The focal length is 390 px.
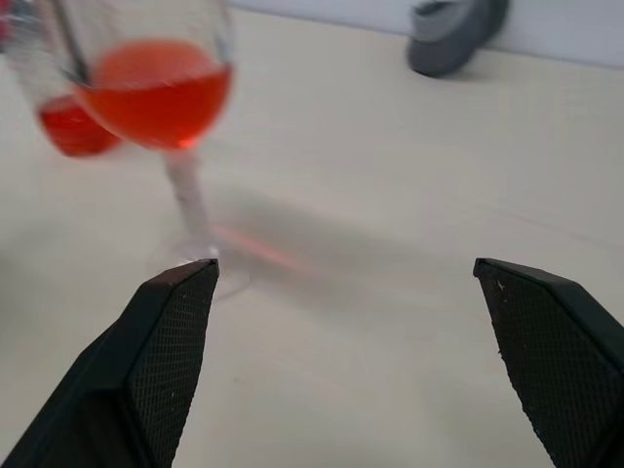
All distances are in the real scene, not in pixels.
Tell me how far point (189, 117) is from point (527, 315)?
0.141 metres

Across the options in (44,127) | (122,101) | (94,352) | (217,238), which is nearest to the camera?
(94,352)

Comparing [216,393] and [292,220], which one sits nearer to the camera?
[216,393]

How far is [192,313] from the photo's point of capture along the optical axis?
0.083 m

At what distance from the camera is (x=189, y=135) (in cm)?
16.7

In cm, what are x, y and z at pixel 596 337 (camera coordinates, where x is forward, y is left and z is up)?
(6.3, -4.8, -1.7)

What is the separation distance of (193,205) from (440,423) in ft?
0.546

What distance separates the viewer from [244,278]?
0.740 feet

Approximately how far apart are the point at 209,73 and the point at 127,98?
0.034m

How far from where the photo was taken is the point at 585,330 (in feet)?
0.214

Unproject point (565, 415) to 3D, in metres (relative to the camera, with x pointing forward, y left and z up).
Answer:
(0.069, -0.047, -0.033)

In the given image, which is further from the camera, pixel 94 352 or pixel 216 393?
pixel 216 393

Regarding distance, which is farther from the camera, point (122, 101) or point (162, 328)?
point (122, 101)

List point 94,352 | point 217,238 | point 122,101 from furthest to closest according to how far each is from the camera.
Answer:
point 217,238, point 122,101, point 94,352

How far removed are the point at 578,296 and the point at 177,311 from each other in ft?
0.254

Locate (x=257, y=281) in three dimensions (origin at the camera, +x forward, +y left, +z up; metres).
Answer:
(0.223, 0.028, -0.027)

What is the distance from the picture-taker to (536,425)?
3.02 inches

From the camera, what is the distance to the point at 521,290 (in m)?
0.083

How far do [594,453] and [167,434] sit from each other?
73 millimetres

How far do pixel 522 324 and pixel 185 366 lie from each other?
0.072 metres

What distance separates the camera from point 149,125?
6.10 inches

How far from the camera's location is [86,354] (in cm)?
6.4

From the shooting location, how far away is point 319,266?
23.1 centimetres
